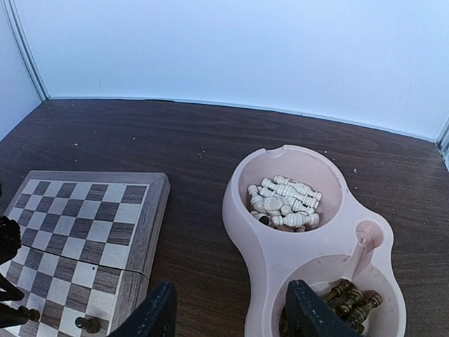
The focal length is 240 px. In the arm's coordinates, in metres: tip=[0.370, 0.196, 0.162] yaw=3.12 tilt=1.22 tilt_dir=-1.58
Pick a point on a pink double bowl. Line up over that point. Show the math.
Pink double bowl: at (349, 246)
Spot straight below the gripper: (241, 331)
Gap right in the image ≈ 0.111 m
Gap up in the image ≈ 0.062 m
Image right, in the arm's axes = (cos(yaw), sin(yaw)) = (cos(3.12), sin(3.12)) = (-1.000, 0.022)
Image up, in the arm's axes = (-sin(yaw), cos(yaw)) = (-0.022, -1.000)
Move = gap right × image right + gap up × image up = 0.111 × (-1.000, 0.022) + 0.062 × (-0.022, -1.000) = (-0.112, -0.060) m
New position = tip + move = (0.370, 0.196) + (-0.112, -0.060) = (0.258, 0.136) m
Length of the move = √((-0.112)² + (-0.060)²) = 0.127 m
Lined up already (within 0.02 m)? 0.127 ≥ 0.02, so no
